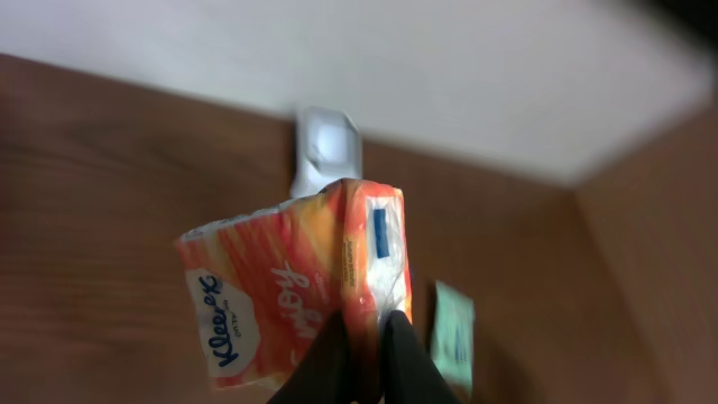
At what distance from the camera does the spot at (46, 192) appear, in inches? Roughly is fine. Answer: 15
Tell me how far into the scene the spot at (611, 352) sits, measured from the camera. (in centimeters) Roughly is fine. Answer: 71
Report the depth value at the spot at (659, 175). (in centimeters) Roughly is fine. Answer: 80
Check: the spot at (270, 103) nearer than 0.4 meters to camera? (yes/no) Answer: No.
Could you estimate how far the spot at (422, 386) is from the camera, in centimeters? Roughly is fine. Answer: 6
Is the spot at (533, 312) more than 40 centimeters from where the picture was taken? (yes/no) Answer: Yes.
